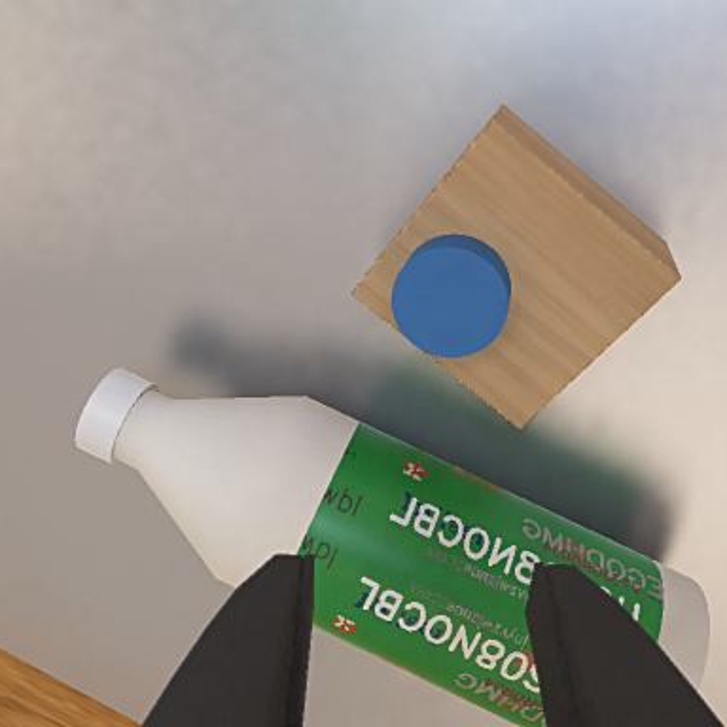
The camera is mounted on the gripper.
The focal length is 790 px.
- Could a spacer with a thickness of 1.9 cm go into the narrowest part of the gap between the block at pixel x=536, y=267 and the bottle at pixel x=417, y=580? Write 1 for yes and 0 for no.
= 1
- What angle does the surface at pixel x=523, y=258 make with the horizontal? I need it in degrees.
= 0
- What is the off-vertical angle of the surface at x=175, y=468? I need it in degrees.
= 58
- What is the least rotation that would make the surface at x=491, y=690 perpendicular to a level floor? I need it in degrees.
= 79
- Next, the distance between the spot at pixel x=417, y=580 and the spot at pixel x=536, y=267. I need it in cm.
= 9.5
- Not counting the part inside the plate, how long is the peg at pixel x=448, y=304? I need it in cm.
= 1.3
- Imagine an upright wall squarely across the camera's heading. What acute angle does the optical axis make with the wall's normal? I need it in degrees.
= 62
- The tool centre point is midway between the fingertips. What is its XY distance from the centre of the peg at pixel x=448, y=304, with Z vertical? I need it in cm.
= 1.5
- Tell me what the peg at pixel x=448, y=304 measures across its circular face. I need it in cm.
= 3.1
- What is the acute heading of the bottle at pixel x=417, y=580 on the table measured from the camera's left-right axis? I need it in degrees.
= 22
